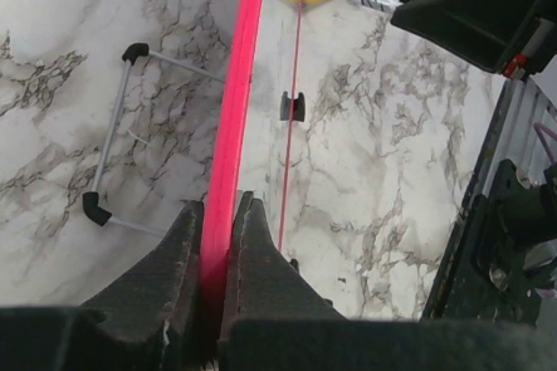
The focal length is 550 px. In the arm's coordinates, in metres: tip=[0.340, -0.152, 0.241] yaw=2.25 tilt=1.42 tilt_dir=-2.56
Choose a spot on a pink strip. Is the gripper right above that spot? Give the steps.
Pink strip: pixel (243, 49)
Going straight down, the gripper lands at: (27, 340)
Error right in the picture ≈ -0.014 m, ignoring height (the point only appears right of the landing spot because of the viewpoint)
Error up in the picture ≈ 0.026 m
Picture right, in the arm's axes = (cos(yaw), sin(yaw)) = (cos(2.25), sin(2.25)) = (-0.628, 0.778)
Picture up, in the arm's axes = (-sin(yaw), cos(yaw)) = (-0.778, -0.628)
Move = error right × picture right + error up × picture up = -0.014 × (-0.628, 0.778) + 0.026 × (-0.778, -0.628) = (-0.011, -0.027) m
Target = tip + move = (0.340, -0.152) + (-0.011, -0.027) = (0.329, -0.179) m
Distance to move = √((-0.011)² + (-0.027)²) = 0.029 m
Lined up (within 0.02 m)? 0.029 ≥ 0.02, so no
